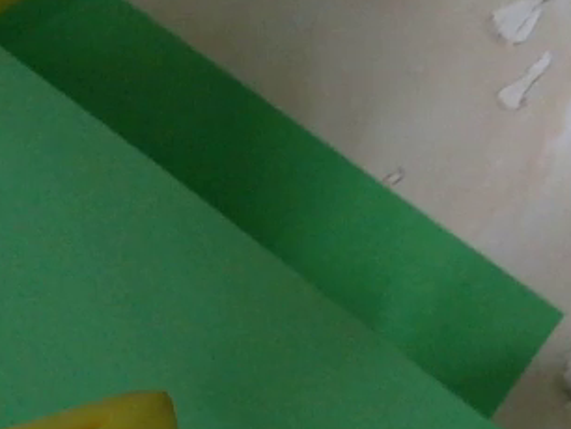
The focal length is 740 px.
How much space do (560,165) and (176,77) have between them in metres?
0.065

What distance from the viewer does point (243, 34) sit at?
12.3 centimetres

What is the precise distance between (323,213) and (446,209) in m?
0.020

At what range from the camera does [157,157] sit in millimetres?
127

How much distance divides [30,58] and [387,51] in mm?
63

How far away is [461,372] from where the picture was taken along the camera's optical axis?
11.4 centimetres

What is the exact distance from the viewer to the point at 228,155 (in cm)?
12.4

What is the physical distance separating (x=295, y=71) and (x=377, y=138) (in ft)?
0.058

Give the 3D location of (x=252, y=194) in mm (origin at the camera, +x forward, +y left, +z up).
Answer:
(123, 5, 3)

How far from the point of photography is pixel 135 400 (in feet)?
0.301

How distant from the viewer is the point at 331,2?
11.9 centimetres

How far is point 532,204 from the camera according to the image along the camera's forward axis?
11.0 cm

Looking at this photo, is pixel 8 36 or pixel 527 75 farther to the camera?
pixel 8 36

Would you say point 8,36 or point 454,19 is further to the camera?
point 8,36

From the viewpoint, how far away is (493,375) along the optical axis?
11.2cm

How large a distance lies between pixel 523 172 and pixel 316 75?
0.037m

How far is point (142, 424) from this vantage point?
88 mm

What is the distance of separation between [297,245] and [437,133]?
2.9cm

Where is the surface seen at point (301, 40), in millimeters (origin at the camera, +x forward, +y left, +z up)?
(120, -3, 29)

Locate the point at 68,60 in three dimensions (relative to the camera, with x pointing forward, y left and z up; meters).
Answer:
(0.132, 0.037, 0.027)
